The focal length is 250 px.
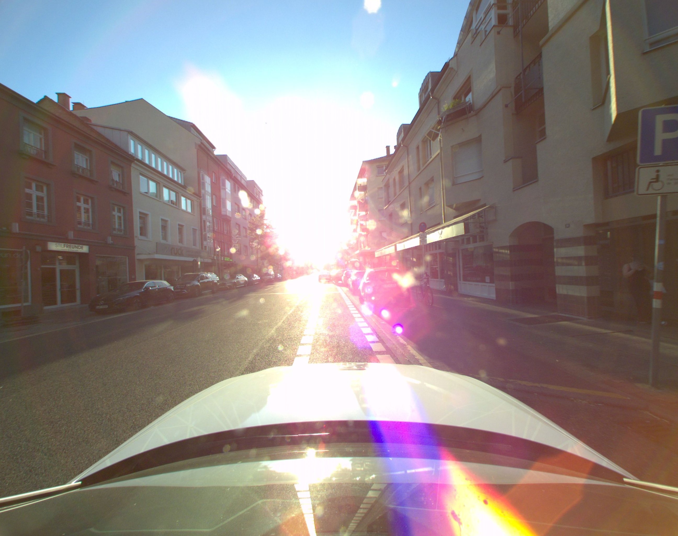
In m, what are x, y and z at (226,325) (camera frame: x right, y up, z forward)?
(-3.41, -1.68, 7.38)

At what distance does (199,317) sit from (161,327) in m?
1.38

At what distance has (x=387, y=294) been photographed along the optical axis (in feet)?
31.2

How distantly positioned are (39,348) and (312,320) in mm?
6288

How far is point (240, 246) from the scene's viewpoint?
4065 cm

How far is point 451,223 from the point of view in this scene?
10371 mm

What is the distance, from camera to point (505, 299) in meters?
9.02

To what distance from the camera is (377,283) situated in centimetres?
960

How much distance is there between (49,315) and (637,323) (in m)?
21.1

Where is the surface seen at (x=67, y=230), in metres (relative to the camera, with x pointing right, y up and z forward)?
(-14.70, 1.90, 13.50)

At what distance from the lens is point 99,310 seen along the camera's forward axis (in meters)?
11.5

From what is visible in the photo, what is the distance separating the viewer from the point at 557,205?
270 inches

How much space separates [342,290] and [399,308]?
9.44m

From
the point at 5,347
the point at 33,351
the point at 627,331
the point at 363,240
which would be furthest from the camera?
the point at 363,240

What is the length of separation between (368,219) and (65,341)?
107ft

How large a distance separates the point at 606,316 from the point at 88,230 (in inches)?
910

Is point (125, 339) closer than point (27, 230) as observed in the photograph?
Yes

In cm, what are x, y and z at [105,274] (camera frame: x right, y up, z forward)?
(-1541, -48, 1638)

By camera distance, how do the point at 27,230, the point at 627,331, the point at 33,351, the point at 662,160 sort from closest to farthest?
the point at 662,160 < the point at 627,331 < the point at 33,351 < the point at 27,230

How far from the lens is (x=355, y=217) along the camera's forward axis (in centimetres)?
4814

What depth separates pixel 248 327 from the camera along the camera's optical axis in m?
7.00

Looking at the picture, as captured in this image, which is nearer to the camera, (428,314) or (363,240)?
(428,314)

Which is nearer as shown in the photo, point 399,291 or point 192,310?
point 399,291
